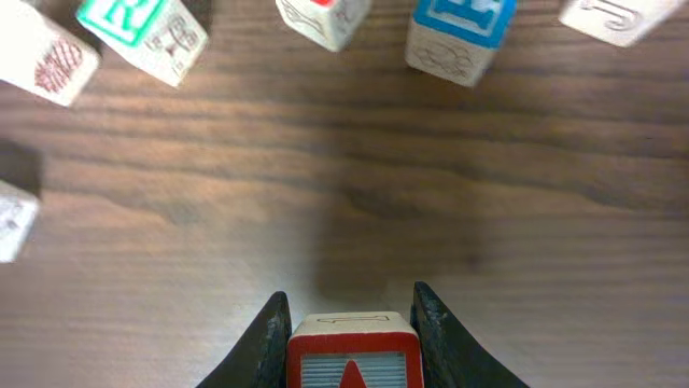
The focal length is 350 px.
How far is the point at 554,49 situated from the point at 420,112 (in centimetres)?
6.2

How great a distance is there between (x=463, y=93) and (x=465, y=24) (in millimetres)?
33

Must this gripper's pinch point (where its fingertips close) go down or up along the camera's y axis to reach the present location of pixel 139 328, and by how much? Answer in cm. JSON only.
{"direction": "down", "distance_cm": 2.1}

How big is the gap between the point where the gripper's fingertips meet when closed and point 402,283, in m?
0.047

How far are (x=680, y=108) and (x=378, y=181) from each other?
0.396ft

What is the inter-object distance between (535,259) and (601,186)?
0.125ft

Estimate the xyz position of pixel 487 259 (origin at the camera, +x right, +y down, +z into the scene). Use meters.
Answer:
(0.056, 0.026, 0.134)

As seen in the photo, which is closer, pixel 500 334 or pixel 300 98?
pixel 500 334

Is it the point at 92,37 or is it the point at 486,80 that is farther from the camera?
the point at 92,37

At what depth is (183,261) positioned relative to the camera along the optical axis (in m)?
0.146

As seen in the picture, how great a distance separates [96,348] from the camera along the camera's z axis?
0.144 metres

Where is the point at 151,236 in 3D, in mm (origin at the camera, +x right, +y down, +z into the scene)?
(-82, 19, 149)

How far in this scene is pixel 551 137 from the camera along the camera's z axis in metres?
0.138

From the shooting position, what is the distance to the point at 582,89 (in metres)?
0.140

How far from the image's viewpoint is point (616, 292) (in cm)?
12.7

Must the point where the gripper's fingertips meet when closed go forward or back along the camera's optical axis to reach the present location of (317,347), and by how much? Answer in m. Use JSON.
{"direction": "back", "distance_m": 0.020}

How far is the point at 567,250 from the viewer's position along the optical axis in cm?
13.1

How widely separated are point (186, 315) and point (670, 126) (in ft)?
0.675

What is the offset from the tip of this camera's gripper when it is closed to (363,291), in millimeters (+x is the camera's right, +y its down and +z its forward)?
(9, 4, 42)

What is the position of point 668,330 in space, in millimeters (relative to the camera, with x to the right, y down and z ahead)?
(117, 49, 124)

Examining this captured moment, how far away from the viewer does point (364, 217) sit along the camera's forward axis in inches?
5.56

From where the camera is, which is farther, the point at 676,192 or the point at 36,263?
the point at 36,263

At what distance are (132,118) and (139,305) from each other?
8.3cm

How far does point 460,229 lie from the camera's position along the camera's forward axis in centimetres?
13.6

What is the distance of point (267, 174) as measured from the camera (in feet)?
0.486
